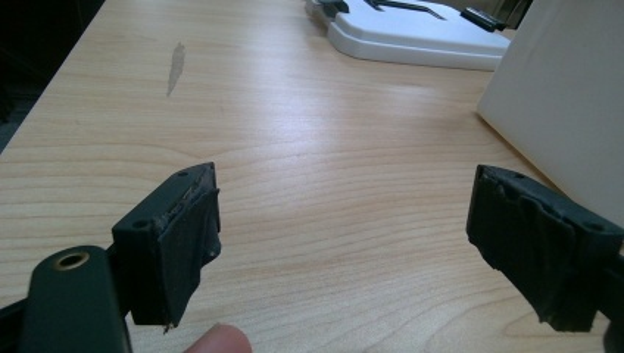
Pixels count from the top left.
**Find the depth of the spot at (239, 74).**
roughly 25.1 cm

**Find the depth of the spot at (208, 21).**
roughly 32.5 cm

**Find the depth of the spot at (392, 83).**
roughly 29.8 cm

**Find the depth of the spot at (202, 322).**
roughly 11.0 cm

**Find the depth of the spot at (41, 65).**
roughly 95.9 cm

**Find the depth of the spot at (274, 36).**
roughly 33.1 cm

